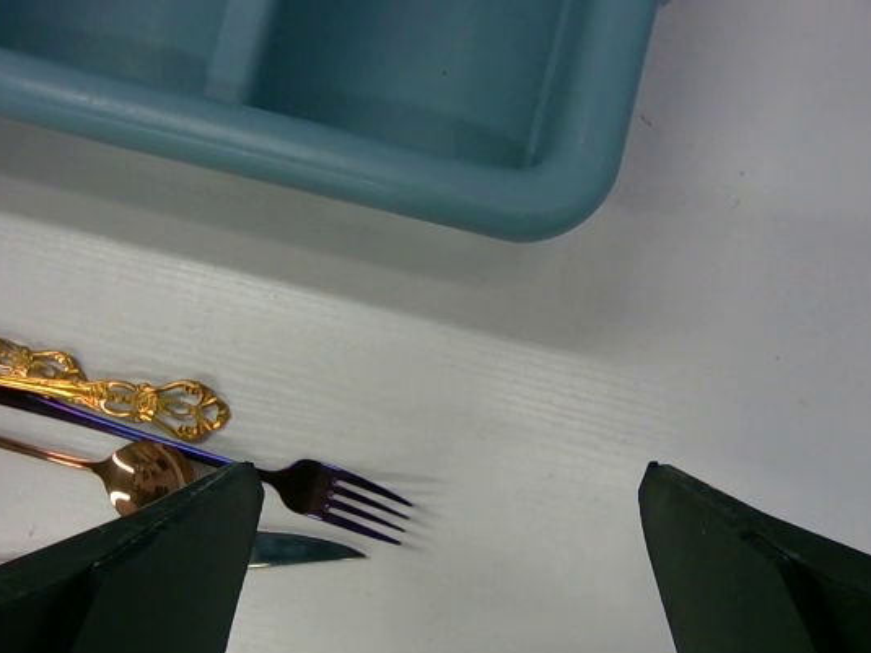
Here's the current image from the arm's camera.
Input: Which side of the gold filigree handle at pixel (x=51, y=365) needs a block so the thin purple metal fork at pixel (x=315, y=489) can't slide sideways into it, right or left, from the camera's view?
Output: right
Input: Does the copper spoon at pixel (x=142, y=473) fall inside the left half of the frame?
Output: yes
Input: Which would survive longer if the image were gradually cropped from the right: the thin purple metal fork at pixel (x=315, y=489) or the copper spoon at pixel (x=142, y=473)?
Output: the copper spoon
